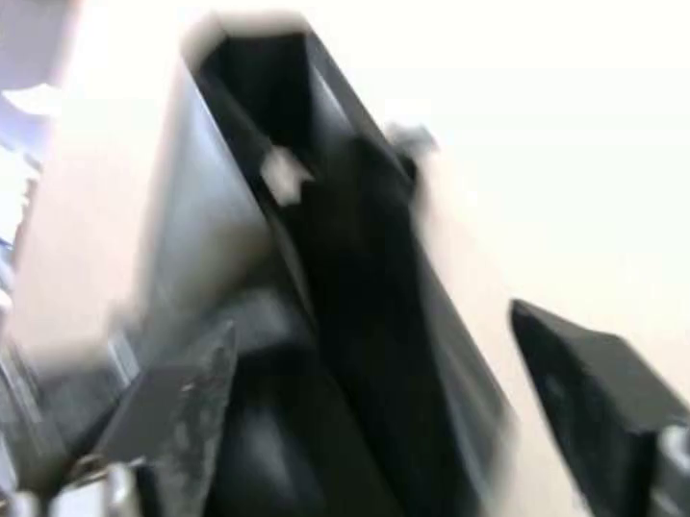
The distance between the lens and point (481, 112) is 38.6 cm.
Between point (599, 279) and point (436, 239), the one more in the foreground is point (599, 279).
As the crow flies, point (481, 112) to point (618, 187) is 11.0 cm.
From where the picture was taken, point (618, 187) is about 33.7 cm away.
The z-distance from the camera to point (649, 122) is 33.8 cm.
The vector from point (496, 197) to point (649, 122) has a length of 11.0 cm.
